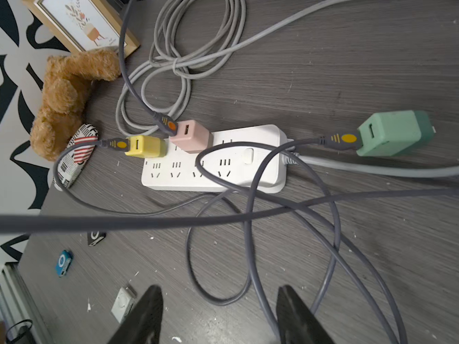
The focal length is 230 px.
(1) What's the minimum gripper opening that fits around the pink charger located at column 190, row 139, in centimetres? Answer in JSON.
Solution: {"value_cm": 4.3}
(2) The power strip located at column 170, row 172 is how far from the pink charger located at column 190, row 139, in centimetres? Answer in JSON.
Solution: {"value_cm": 8.4}
